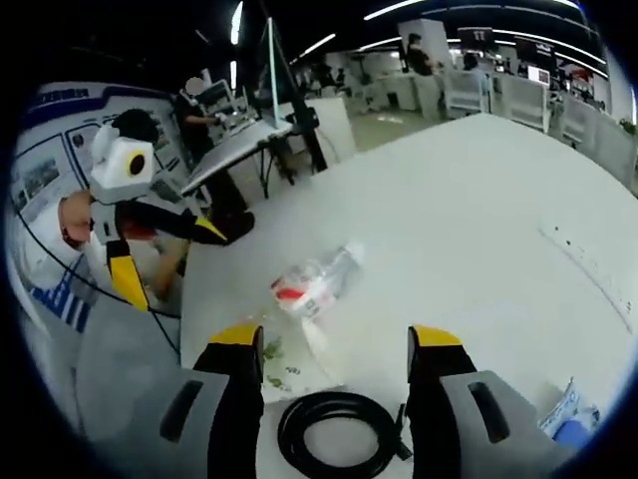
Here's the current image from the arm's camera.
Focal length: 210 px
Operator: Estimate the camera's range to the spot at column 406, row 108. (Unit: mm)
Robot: Around 3424 mm.
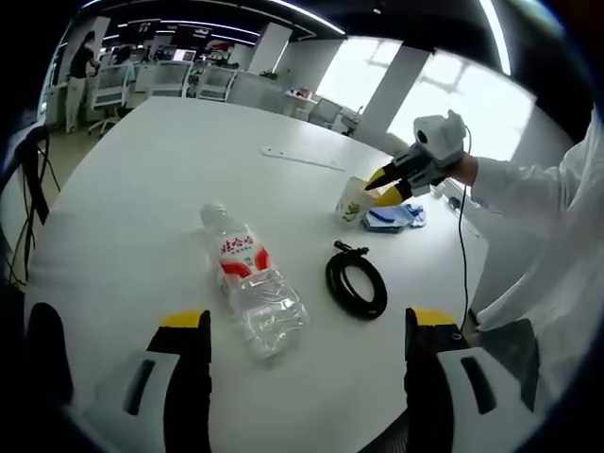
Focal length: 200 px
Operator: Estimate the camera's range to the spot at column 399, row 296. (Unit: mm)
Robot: Around 293 mm.
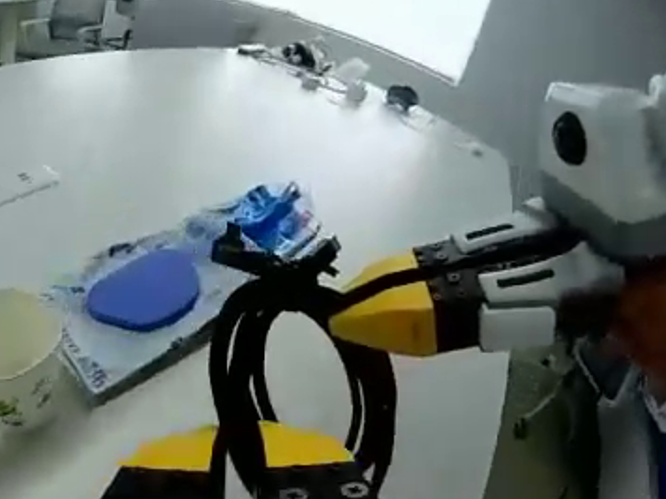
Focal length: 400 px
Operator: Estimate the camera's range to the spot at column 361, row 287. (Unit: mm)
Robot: Around 182 mm.
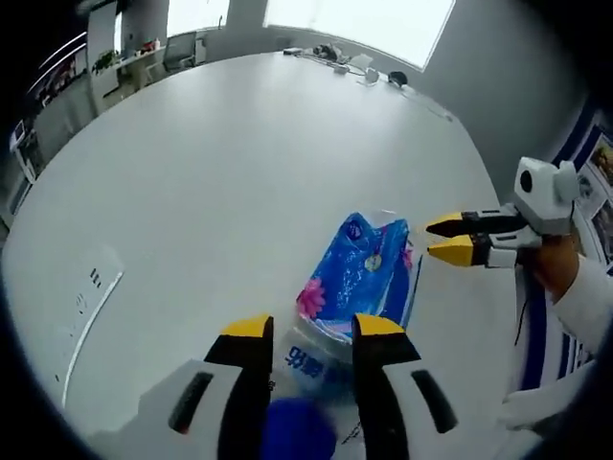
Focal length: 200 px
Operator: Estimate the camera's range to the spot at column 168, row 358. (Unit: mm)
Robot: Around 113 mm.
